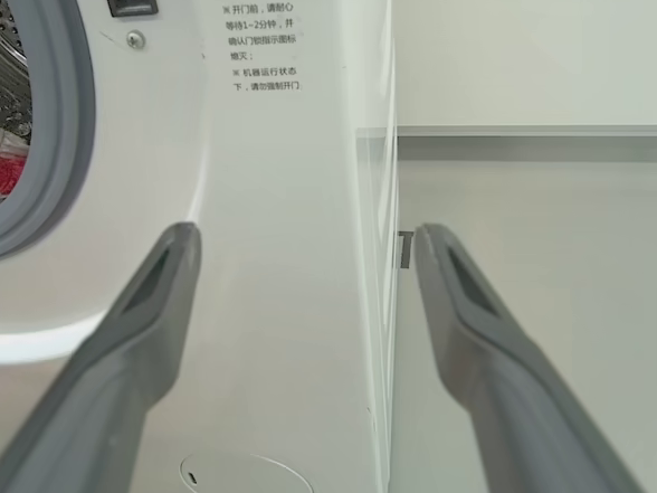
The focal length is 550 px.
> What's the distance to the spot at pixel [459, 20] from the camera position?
Close to 73.7 centimeters.
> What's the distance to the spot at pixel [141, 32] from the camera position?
Close to 21.8 centimeters.
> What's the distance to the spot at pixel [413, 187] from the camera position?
Close to 85.5 centimeters.
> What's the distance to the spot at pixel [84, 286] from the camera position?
Close to 32.6 centimeters.
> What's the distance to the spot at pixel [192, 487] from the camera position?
Close to 44.0 centimeters.
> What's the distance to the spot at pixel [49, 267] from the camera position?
Close to 32.1 centimeters.
